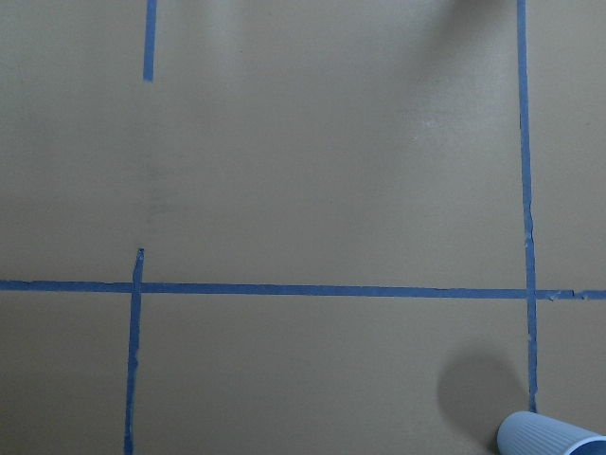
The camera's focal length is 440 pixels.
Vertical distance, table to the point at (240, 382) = 0 centimeters
